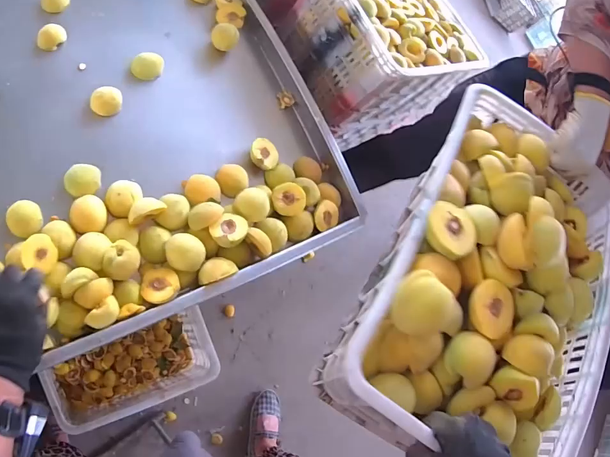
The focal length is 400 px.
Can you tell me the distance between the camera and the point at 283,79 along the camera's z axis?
87.0 cm

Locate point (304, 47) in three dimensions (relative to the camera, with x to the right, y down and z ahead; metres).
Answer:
(0.020, -0.493, 1.004)

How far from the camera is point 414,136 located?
104.9 centimetres

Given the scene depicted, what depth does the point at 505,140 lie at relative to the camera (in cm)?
61.3

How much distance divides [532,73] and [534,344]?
0.672 metres

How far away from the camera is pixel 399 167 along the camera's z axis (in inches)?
42.09

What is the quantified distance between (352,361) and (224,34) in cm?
73.4

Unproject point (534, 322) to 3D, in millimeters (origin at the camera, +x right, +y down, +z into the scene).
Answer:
(297, 109, 428)

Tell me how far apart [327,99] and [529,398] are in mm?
870

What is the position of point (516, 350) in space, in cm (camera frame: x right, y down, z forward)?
(25.9, 13.5, 40.5)

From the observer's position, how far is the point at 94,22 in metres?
0.702

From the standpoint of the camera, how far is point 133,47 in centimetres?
73.9

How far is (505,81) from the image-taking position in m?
0.826

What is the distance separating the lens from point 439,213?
1.468 ft

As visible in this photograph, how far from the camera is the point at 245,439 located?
1.037 metres
